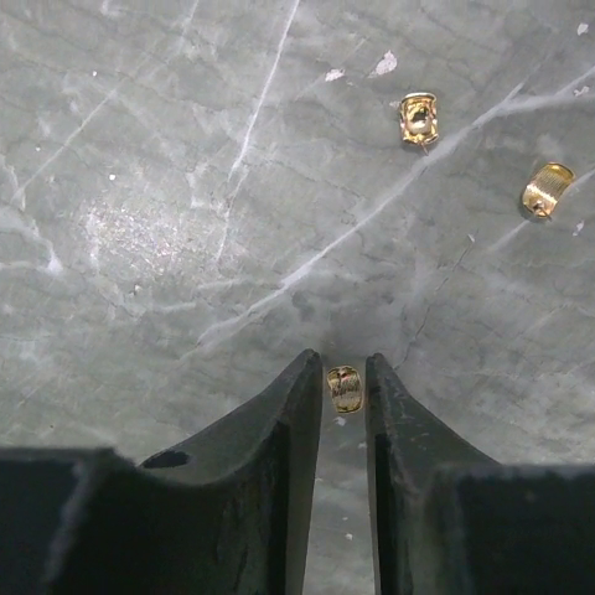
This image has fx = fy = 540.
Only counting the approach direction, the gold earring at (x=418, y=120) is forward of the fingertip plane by 0.039 metres.
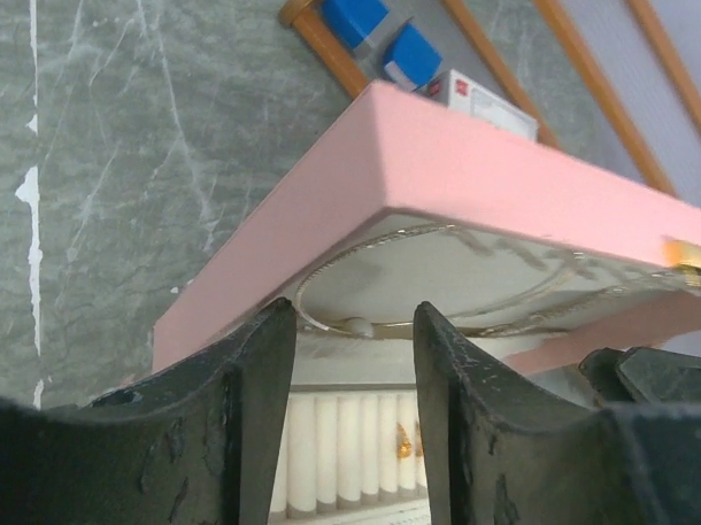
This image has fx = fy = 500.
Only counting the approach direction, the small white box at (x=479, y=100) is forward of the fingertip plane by 0.284 metres.
